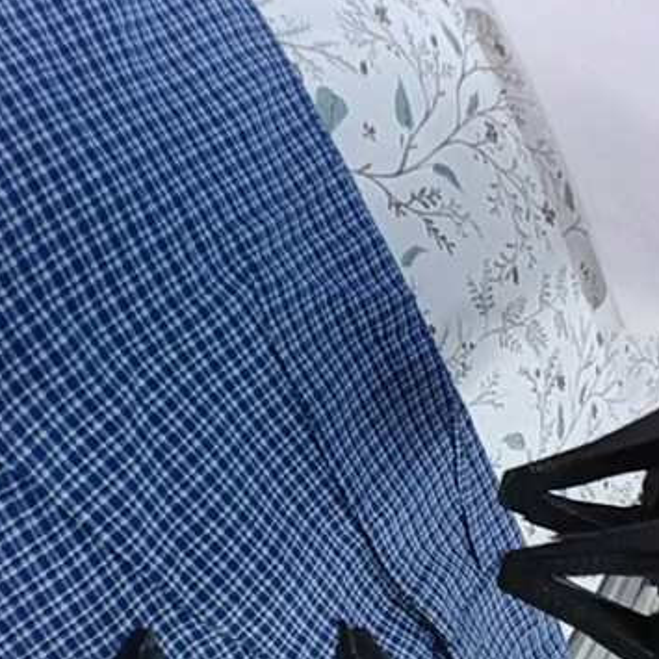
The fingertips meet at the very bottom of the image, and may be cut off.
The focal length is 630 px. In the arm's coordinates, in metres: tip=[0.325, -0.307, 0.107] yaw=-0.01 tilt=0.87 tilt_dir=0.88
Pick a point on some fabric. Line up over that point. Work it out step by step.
Fabric: at (51, 355)
Spot straight below the gripper: (51, 562)
Offset right in the picture ≈ -0.002 m
Offset up in the picture ≈ 0.062 m
Picture right, in the arm's axes = (cos(yaw), sin(yaw)) = (cos(-0.01), sin(-0.01)) = (1.000, -0.010)
Picture up, in the arm's axes = (-sin(yaw), cos(yaw)) = (0.010, 1.000)
Move = offset right × picture right + offset up × picture up = -0.002 × (1.000, -0.010) + 0.062 × (0.010, 1.000) = (-0.001, 0.062) m
Target = tip + move = (0.325, -0.307) + (-0.001, 0.062) = (0.324, -0.245) m
Length of the move = √((-0.001)² + 0.062²) = 0.062 m
Lined up before moving (within 0.02 m)? 0.062 ≥ 0.02, so no
